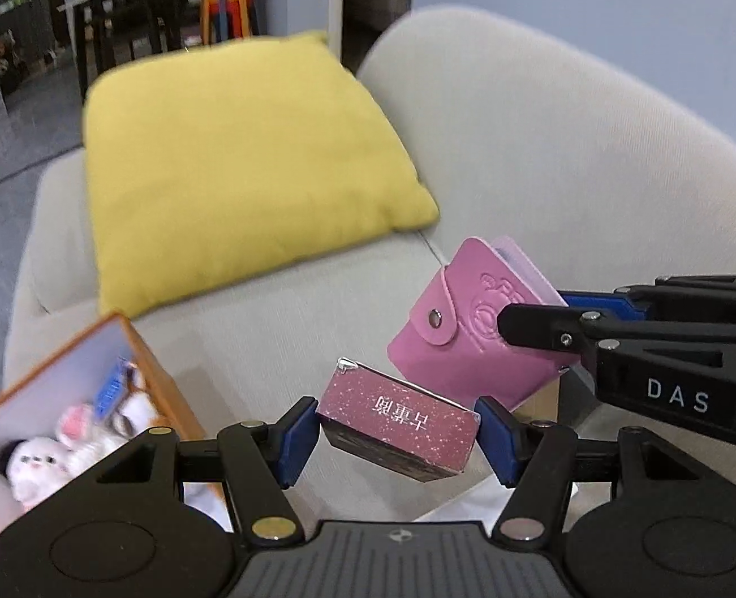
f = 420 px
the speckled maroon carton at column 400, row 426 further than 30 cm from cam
No

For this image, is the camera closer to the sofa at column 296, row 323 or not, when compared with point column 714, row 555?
No

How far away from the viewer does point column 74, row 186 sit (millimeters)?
505

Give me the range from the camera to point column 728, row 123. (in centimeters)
30.4

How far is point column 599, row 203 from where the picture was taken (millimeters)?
333

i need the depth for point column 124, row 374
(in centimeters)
28.3

